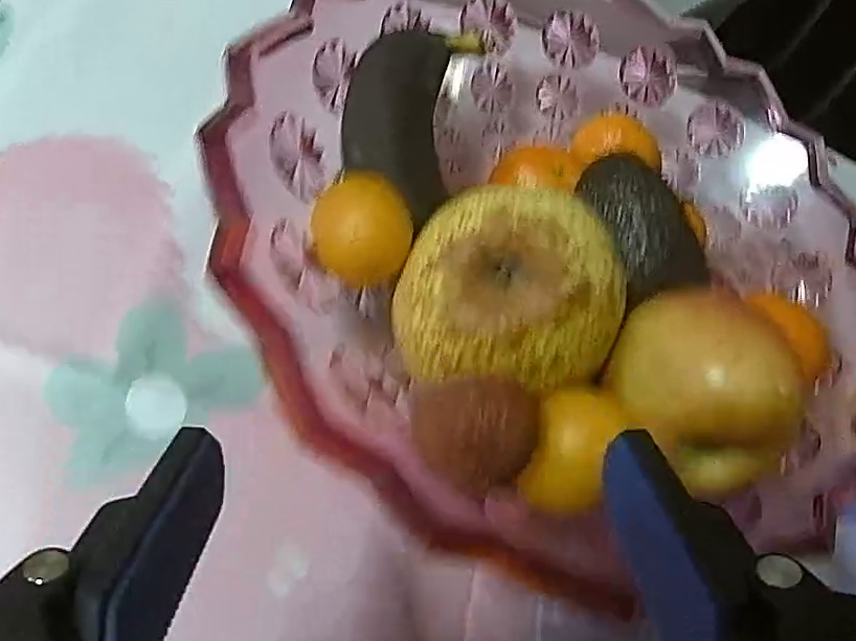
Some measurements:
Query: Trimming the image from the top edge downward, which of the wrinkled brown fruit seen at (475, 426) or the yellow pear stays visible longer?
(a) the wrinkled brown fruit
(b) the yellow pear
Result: a
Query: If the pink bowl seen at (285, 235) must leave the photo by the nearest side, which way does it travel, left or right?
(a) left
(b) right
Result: a
